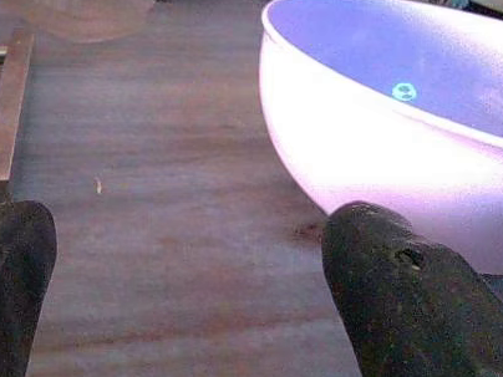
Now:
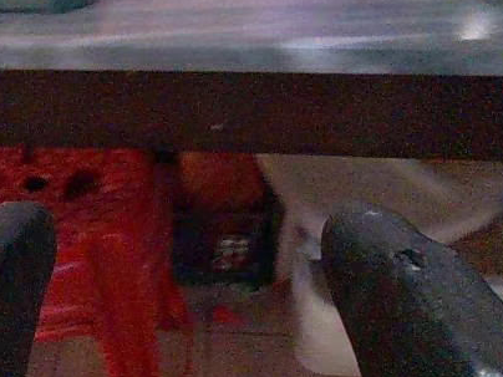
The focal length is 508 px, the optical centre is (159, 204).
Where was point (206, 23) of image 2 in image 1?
out of view
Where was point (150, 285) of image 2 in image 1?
out of view
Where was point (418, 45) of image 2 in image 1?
out of view
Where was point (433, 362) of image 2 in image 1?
on the gripper
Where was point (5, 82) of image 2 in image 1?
out of view
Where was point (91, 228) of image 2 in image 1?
out of view
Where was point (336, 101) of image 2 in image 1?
out of view
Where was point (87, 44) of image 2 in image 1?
out of view
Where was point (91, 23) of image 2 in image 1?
out of view
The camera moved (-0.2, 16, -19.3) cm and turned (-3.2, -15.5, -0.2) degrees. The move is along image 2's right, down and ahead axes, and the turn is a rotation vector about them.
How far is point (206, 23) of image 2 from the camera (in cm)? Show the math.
Same point in image 1: out of view, so can't triangulate
Depth by eye ≈ 29.0 cm
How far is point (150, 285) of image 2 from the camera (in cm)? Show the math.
Same point in image 1: out of view, so can't triangulate
Depth by eye ≈ 55.6 cm
